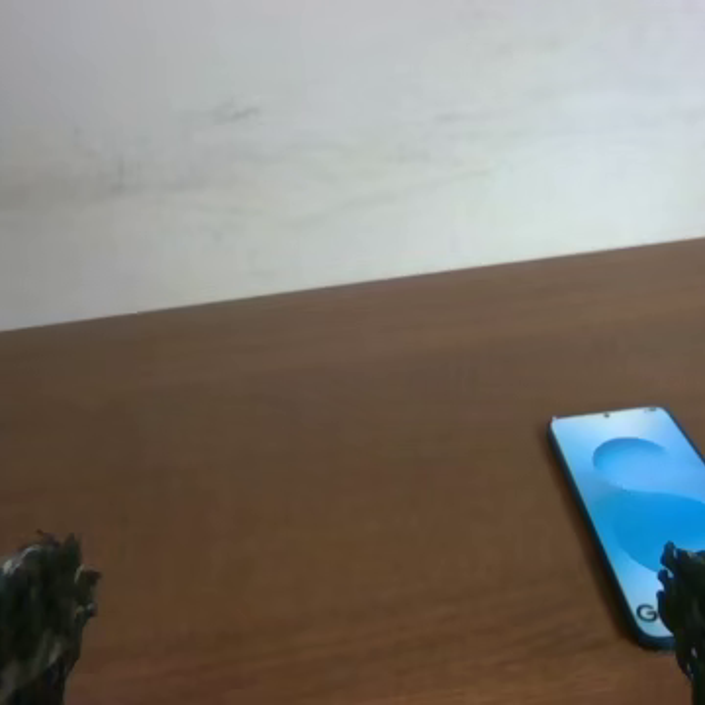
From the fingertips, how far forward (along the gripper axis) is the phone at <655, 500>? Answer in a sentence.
The phone at <655, 500> lies ahead of the gripper tips, along the gripper axis, by 194 millimeters.
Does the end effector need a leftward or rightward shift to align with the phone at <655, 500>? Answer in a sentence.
The lateral correction needed for the phone at <655, 500> is to the right.
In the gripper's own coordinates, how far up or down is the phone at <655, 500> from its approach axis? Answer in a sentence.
The gripper's vertical error to the phone at <655, 500>, expressed in its own frame, is 142 millimeters down.
